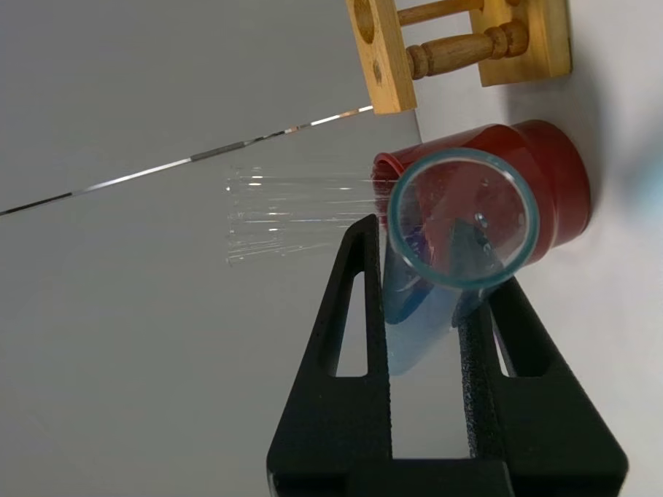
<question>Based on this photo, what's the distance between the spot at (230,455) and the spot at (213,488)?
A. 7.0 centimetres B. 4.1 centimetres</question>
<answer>B. 4.1 centimetres</answer>
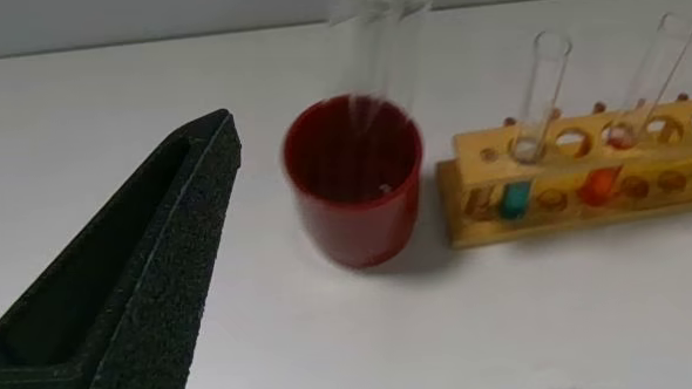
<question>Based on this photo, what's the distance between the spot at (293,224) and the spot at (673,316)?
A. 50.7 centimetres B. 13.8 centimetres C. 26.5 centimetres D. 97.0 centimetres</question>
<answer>C. 26.5 centimetres</answer>
